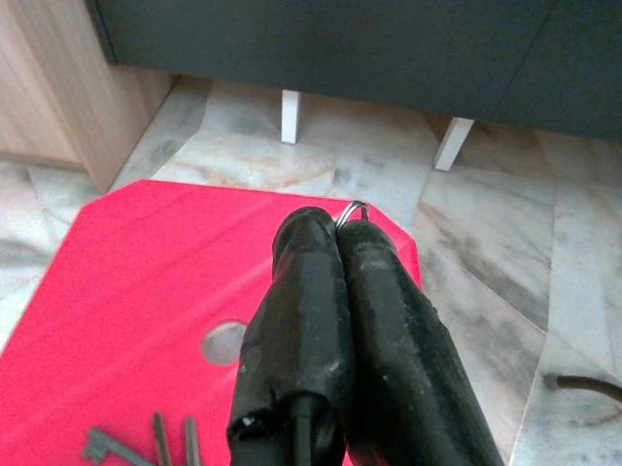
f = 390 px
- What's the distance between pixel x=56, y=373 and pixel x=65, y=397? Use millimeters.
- 16 millimetres
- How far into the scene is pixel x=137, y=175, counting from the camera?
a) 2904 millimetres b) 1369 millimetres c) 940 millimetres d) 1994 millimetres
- c
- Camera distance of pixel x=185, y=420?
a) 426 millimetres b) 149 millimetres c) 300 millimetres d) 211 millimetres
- d
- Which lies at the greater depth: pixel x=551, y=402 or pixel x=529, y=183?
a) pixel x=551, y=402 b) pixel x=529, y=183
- b
